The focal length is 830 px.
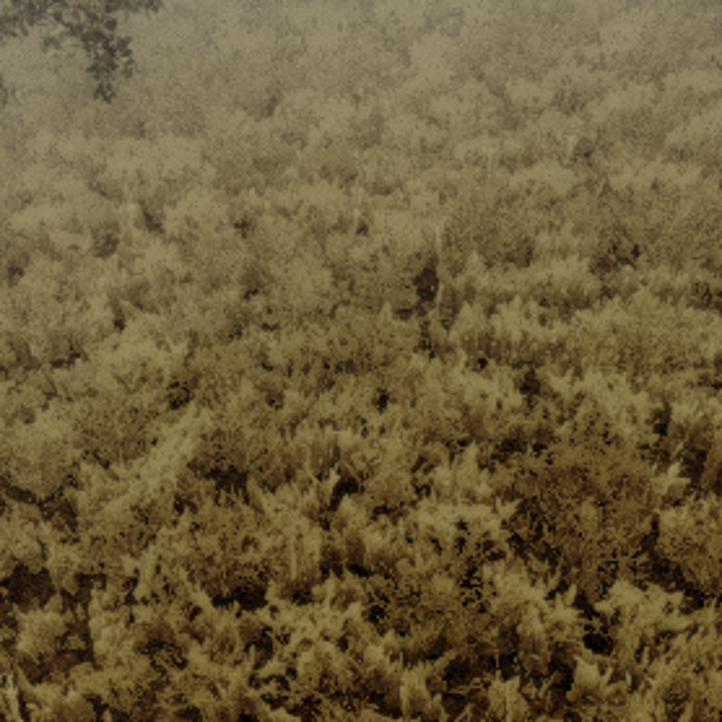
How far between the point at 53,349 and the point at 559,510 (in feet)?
13.9

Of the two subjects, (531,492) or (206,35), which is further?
(206,35)

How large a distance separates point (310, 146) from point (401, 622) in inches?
241

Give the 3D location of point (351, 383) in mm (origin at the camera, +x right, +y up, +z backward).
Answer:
(-93, -177, -5862)

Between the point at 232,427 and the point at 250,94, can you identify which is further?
the point at 250,94

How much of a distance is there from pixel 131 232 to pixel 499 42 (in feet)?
18.5

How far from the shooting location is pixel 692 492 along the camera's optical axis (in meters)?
5.62

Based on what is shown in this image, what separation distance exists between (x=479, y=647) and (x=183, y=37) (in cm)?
1168

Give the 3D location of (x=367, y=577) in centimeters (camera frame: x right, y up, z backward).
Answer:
(4, -130, -493)

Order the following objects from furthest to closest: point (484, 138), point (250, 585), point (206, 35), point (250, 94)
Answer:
point (206, 35), point (250, 94), point (484, 138), point (250, 585)

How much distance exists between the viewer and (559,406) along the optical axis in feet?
19.4

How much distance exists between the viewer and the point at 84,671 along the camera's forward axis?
3.98 m

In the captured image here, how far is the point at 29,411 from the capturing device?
236 inches

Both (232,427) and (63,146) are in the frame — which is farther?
(63,146)

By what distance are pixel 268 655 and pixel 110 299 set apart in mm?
3993

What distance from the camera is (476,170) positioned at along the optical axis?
351 inches

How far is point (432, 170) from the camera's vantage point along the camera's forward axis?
8817 mm

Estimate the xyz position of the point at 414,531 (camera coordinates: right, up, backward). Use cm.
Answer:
(29, -100, -489)

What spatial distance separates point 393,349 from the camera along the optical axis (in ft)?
21.1

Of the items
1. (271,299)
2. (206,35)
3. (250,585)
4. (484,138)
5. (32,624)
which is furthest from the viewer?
(206,35)

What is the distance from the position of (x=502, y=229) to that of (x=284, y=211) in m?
2.02

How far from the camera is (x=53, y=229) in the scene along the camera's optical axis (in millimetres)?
8134

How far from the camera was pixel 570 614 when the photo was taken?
4.22 metres
